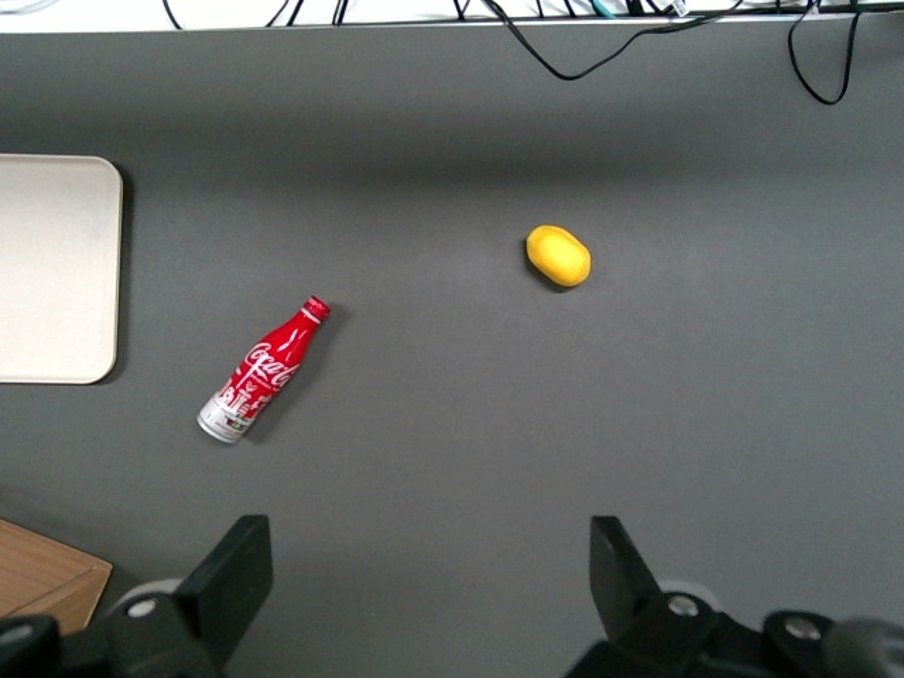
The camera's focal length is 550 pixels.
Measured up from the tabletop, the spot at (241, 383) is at 0.04 m.
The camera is 0.65 m above the tabletop.
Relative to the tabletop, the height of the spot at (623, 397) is 0.00 m.
